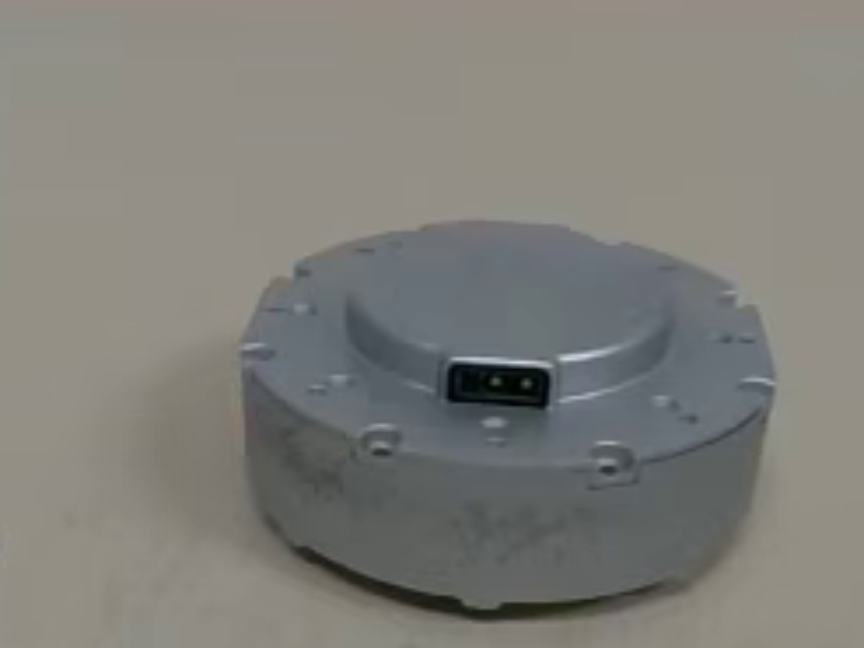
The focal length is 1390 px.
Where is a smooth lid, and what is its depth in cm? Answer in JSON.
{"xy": [505, 320], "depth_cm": 21.4}
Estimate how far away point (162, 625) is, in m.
0.21
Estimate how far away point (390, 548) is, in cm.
20.9
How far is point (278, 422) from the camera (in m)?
0.21
